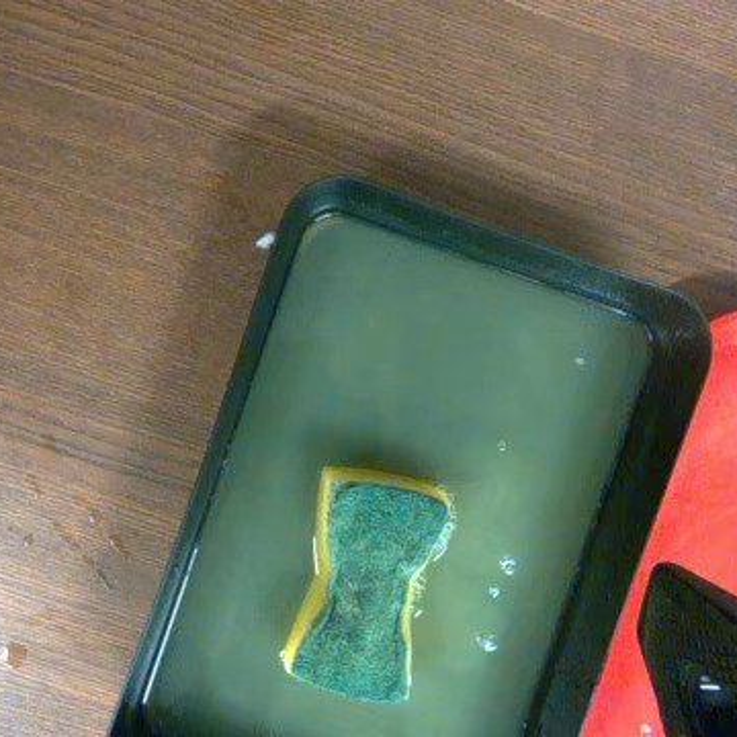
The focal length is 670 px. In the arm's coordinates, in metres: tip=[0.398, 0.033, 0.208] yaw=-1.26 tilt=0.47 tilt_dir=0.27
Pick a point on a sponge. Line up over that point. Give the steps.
Sponge: pixel (369, 584)
Spot straight below the gripper: (307, 451)
Gap right in the picture ≈ 0.015 m
Gap up in the picture ≈ -0.016 m
Picture right, in the arm's axes = (cos(yaw), sin(yaw)) = (cos(-1.26), sin(-1.26)) = (0.306, -0.952)
Picture up, in the arm's axes = (-sin(yaw), cos(yaw)) = (0.952, 0.306)
Move = gap right × picture right + gap up × picture up = 0.015 × (0.306, -0.952) + (-0.016) × (0.952, 0.306) = (-0.011, -0.019) m
Target = tip + move = (0.398, 0.033) + (-0.011, -0.019) = (0.387, 0.014) m
Length of the move = √((-0.011)² + (-0.019)²) = 0.022 m
Lined up to begin with (within 0.02 m)? 0.022 ≥ 0.02, so no
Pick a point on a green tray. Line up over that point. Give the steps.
Green tray: pixel (256, 389)
Spot straight below the gripper: (307, 451)
Gap right in the picture ≈ -0.023 m
Gap up in the picture ≈ 0.029 m
Picture right, in the arm's axes = (cos(yaw), sin(yaw)) = (cos(-1.26), sin(-1.26)) = (0.306, -0.952)
Picture up, in the arm's axes = (-sin(yaw), cos(yaw)) = (0.952, 0.306)
Move = gap right × picture right + gap up × picture up = -0.023 × (0.306, -0.952) + 0.029 × (0.952, 0.306) = (0.021, 0.031) m
Target = tip + move = (0.398, 0.033) + (0.021, 0.031) = (0.419, 0.064) m
Length of the move = √(0.021² + 0.031²) = 0.037 m
Lined up to begin with (within 0.02 m)? 0.037 ≥ 0.02, so no
